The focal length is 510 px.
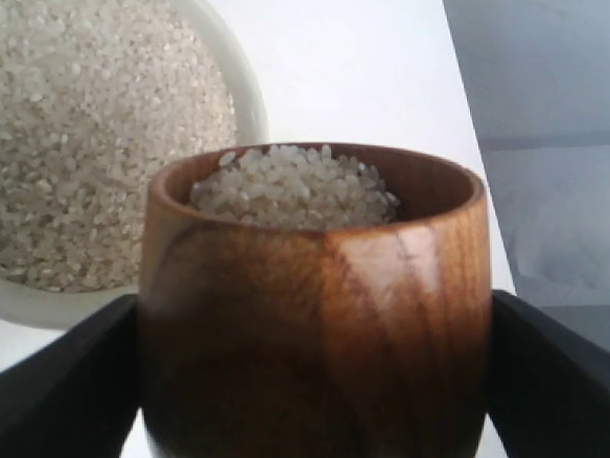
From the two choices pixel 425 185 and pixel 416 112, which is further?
pixel 416 112

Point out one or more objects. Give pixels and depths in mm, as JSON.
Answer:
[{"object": "wooden cup", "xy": [318, 320], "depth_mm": 75}]

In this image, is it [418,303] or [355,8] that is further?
[355,8]

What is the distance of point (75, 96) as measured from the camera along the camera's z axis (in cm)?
17.1

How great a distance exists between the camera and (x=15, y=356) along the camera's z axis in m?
0.197

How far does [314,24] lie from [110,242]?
18.2 centimetres

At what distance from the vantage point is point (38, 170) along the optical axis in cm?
16.7

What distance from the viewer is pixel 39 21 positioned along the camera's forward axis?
16.5 centimetres

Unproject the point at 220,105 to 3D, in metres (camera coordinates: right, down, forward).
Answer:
(-0.033, -0.049, 0.202)

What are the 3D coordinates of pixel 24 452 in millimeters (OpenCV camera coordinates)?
(-38, 30, 71)

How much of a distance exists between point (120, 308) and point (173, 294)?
2.7 centimetres

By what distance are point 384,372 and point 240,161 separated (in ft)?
0.208

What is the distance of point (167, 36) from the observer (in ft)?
0.615

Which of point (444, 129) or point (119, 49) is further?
point (444, 129)

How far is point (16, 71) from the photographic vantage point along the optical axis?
0.533 feet

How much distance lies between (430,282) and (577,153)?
0.494 m

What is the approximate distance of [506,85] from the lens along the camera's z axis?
52.7cm

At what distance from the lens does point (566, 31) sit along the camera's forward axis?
468mm
